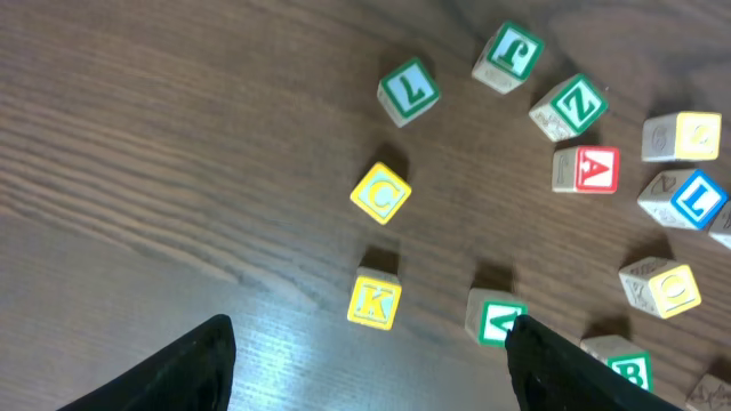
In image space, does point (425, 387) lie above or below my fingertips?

In the photo, point (425, 387) is below the fingertips.

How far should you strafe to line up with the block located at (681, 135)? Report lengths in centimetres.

21.0 cm to the right to line up with the block located at (681, 135).

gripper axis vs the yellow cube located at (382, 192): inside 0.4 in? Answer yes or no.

No

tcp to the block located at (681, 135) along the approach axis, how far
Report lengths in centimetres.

Something like 17.2 cm.

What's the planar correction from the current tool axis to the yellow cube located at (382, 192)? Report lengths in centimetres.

Aligning the claw with the yellow cube located at (382, 192) in the end effector's frame takes 0.9 cm to the right and 2.6 cm down.

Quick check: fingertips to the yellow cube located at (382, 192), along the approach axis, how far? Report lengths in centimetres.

14.9 cm or so.

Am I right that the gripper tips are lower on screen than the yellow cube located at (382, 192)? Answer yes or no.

Yes.

